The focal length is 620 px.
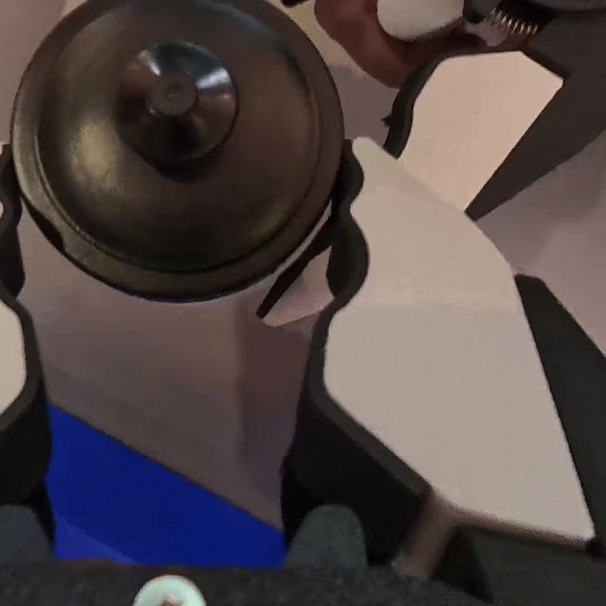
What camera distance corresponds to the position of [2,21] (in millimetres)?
298

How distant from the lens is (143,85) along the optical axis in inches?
3.80

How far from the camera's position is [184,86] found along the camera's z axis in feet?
0.314

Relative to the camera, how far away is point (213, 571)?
0.057 meters

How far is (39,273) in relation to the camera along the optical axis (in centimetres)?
32.9

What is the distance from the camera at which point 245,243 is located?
11.2cm

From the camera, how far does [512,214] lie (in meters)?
0.328

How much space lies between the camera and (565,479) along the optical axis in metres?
0.074

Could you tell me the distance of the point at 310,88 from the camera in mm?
113
